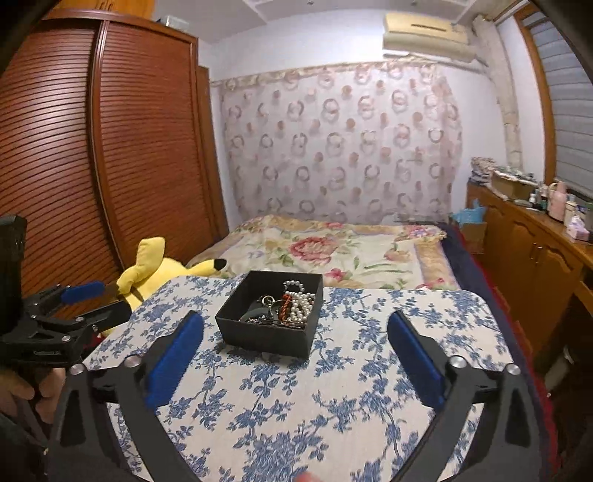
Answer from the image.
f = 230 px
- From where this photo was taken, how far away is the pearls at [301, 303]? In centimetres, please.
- About 34.4 centimetres from the camera.
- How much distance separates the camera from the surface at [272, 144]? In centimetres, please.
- Around 203.6 centimetres.
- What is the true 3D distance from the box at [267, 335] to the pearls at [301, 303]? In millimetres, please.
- It comes to 86 millimetres.
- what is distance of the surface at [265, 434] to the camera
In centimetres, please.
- I'd estimate 18.4 centimetres.
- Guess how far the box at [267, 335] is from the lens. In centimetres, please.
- About 27.6 centimetres.
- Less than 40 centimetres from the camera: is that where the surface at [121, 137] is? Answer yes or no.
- no
